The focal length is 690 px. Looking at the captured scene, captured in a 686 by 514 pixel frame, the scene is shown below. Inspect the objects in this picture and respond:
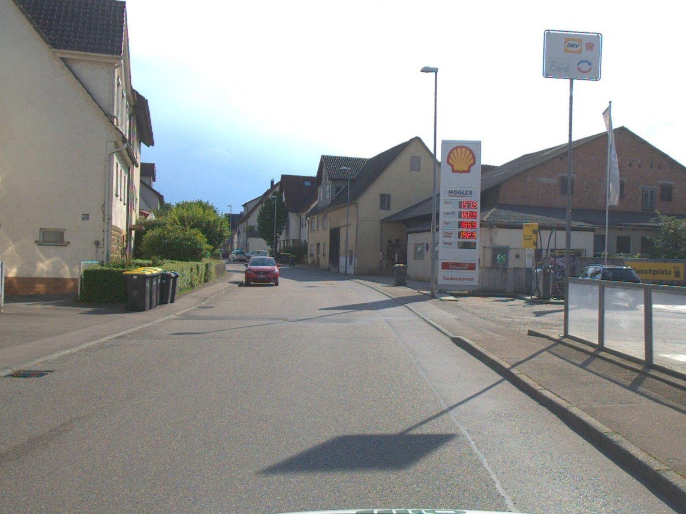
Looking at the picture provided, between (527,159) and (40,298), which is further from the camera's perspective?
(527,159)

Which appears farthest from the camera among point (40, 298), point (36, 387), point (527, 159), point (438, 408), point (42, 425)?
point (527, 159)

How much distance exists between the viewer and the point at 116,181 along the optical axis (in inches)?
963

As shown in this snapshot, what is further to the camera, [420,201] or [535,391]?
[420,201]

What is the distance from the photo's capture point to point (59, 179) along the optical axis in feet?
76.1

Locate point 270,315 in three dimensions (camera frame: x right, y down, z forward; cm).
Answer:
(-196, 153, 1898)

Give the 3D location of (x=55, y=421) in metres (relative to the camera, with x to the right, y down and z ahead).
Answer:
(-2.68, 1.46, 6.59)

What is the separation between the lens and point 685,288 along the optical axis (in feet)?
25.7

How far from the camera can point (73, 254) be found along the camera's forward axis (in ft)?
76.4

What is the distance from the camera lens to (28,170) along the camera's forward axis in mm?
22665

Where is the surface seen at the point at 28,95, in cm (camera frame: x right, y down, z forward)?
(-1006, -494, 2265)

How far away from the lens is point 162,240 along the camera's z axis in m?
34.3

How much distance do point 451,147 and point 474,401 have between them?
2263 centimetres

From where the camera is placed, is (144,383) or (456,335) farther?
(456,335)

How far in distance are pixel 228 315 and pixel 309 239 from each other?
57376 mm

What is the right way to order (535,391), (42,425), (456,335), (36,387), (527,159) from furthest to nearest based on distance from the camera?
(527,159), (456,335), (36,387), (535,391), (42,425)

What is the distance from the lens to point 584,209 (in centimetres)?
4605

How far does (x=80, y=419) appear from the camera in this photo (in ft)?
22.1

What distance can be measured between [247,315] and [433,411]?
12567 millimetres

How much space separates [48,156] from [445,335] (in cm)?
1561

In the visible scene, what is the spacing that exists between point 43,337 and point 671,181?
45805 millimetres

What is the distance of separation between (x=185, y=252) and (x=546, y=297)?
58.1 feet

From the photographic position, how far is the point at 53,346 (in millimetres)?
11703
